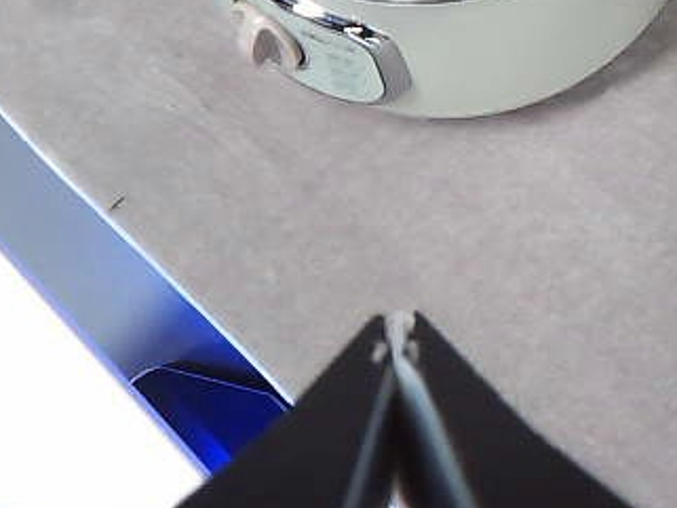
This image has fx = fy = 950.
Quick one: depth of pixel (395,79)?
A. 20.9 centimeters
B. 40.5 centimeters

B

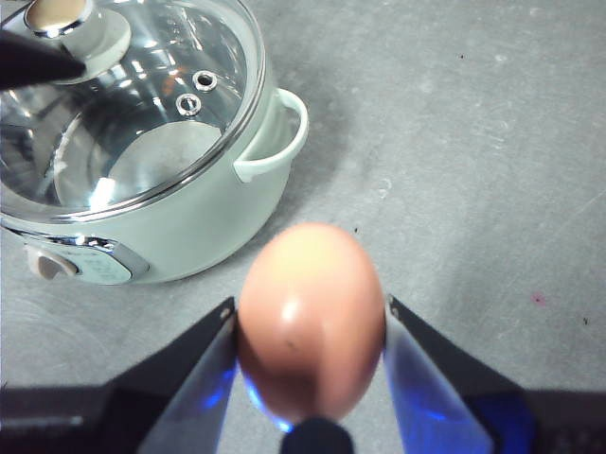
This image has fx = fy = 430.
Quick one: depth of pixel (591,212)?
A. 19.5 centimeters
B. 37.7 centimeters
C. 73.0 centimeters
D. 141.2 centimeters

B

